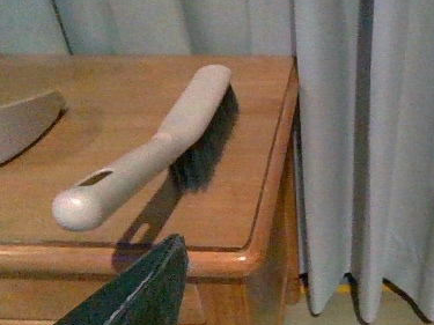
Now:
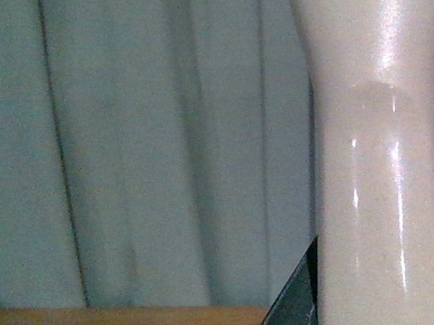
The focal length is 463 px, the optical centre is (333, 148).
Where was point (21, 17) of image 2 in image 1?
out of view
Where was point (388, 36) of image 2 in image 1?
out of view
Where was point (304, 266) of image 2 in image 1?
on the gripper
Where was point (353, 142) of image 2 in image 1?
out of view
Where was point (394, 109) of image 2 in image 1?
out of view
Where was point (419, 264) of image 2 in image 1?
moved
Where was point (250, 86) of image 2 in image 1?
out of view
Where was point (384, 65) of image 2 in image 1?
out of view
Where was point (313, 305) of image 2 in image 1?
on the gripper
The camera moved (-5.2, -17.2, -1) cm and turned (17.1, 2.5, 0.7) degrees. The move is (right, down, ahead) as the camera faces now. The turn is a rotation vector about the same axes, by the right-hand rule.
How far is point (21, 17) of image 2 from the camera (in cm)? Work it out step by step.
Same point in image 1: out of view, so can't triangulate
Estimated depth ~ 55.7 cm
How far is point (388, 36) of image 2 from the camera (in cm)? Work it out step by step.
Same point in image 1: out of view, so can't triangulate
Estimated depth ~ 8.4 cm
